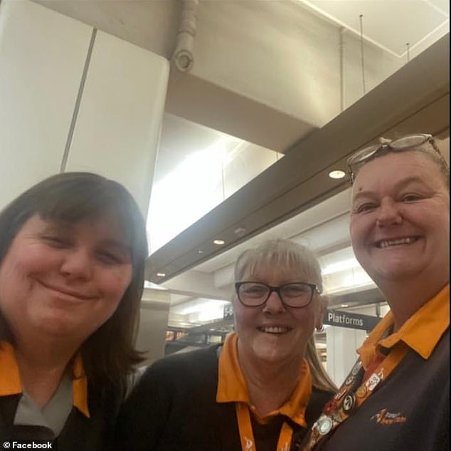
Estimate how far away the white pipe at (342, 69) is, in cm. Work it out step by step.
Opposite edges: (341, 27), (341, 112)
Real size ≈ 33.3 cm
Size in the image = 112 − 27 = 85 px
Focal length ≈ 420 px
Depth = focal length × real size ÷ size in the image = 420 × 33.3 ÷ 85 = 164.5 cm
